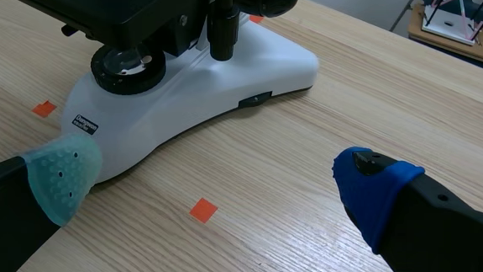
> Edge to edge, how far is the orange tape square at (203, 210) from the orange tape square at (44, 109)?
7.7 inches.
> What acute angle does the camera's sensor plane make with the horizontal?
37°.
